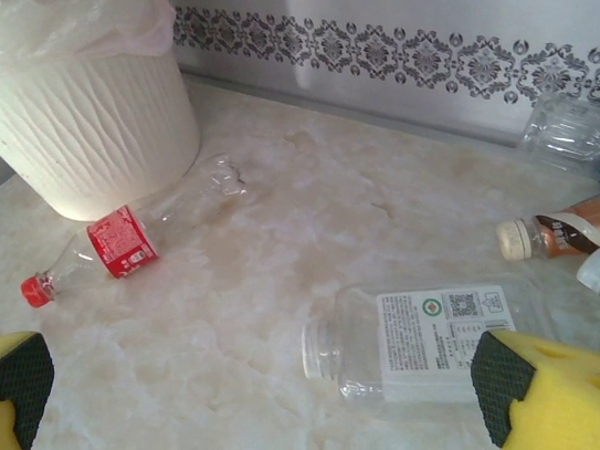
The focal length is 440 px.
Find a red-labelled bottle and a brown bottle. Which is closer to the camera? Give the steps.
Red-labelled bottle: at (118, 242), depth: about 41.3 cm
Brown bottle: at (559, 234), depth: about 33.2 cm
Comparison: 33.2 < 41.3
Closer to the camera: brown bottle
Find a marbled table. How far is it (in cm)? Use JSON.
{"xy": [240, 296], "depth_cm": 40.3}
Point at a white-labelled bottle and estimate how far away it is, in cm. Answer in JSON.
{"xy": [427, 344], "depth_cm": 28.4}
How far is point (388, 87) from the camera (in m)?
0.529
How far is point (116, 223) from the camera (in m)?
0.421
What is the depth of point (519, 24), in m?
0.390
